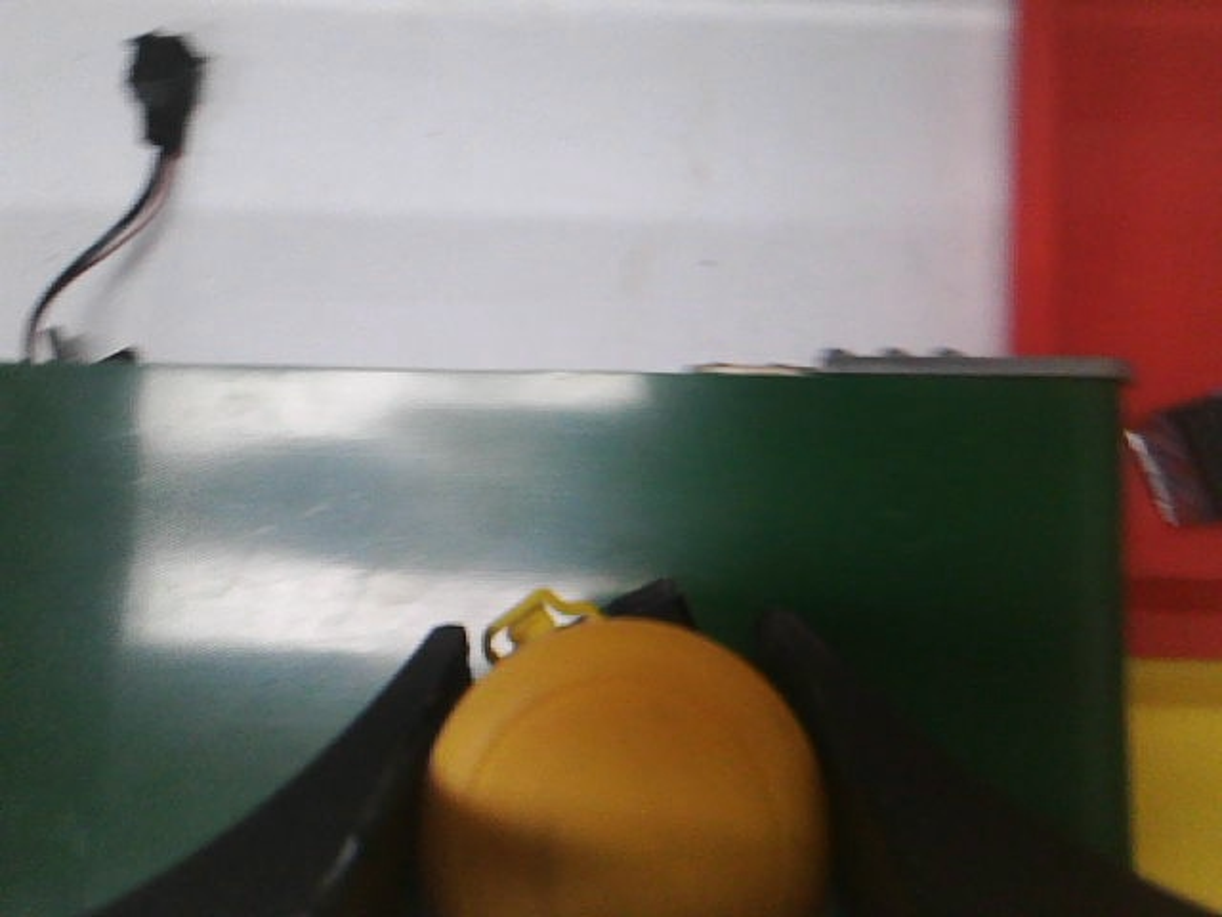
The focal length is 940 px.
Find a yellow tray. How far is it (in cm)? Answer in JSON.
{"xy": [1175, 767], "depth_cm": 28.3}
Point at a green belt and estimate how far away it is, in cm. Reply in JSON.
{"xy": [575, 497], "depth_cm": 23.6}
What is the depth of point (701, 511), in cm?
23.4
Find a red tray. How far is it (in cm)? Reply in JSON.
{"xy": [1117, 191], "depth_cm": 32.1}
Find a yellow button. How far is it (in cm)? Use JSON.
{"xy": [621, 784], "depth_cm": 8.1}
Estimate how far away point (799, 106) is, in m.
0.332
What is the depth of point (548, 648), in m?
0.094
